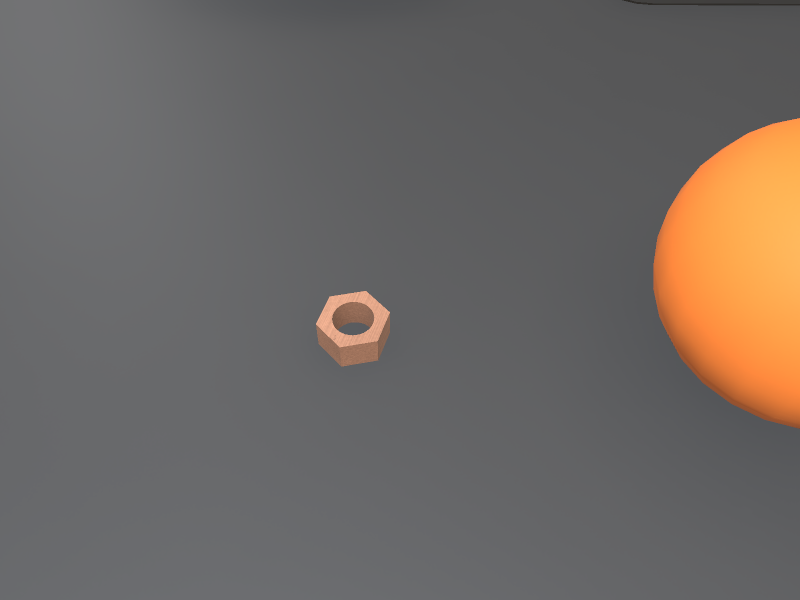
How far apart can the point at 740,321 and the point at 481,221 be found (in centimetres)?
10.6

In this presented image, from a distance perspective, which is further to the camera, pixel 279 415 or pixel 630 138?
pixel 630 138

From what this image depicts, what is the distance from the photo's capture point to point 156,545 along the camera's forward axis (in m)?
0.188

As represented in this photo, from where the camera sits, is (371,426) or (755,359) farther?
(371,426)

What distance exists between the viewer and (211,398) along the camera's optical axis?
0.215 m

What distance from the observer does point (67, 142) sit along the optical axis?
286mm

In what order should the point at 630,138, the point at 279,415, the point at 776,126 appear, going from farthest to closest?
the point at 630,138
the point at 279,415
the point at 776,126

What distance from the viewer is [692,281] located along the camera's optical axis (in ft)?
0.598

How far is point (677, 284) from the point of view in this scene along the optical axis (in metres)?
0.188

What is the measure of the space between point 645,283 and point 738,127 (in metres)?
0.097

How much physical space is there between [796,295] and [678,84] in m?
0.176

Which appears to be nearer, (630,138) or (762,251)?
(762,251)

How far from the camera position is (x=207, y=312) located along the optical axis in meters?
0.234

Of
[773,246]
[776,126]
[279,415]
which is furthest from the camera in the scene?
[279,415]

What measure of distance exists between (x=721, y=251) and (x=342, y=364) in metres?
0.108

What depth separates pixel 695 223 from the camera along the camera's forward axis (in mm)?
184

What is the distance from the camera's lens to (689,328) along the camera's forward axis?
18.7 cm

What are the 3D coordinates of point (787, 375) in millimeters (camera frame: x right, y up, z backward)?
(89, -17, -171)

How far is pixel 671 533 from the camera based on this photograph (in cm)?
19.0

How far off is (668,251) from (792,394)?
0.045m

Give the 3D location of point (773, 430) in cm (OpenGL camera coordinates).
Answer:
(10.5, -3.7, -20.9)

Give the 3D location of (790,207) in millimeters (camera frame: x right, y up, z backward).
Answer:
(87, 21, -166)
